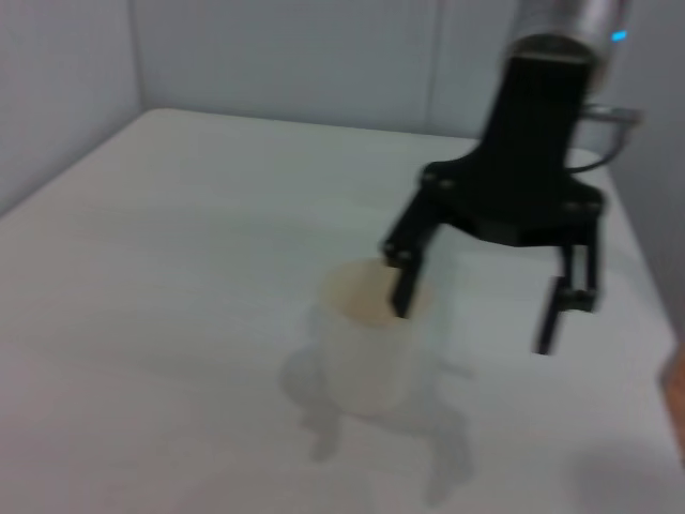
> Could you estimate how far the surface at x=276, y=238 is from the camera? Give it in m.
0.604 m
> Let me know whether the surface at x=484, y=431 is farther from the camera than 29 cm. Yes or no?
Yes
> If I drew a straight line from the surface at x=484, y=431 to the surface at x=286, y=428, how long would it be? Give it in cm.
12.4 cm
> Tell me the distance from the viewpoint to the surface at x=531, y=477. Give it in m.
0.383 m
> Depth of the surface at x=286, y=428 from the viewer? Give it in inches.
16.0 in
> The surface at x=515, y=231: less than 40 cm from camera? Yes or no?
Yes
